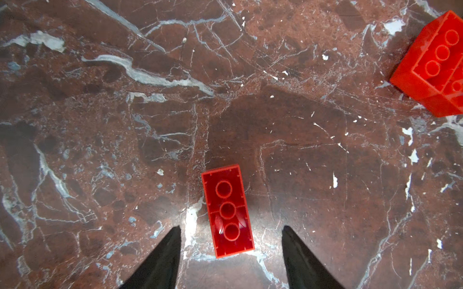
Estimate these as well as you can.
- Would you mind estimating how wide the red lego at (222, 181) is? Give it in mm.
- 32 mm
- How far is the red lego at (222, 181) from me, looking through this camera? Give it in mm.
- Depth: 130 mm.
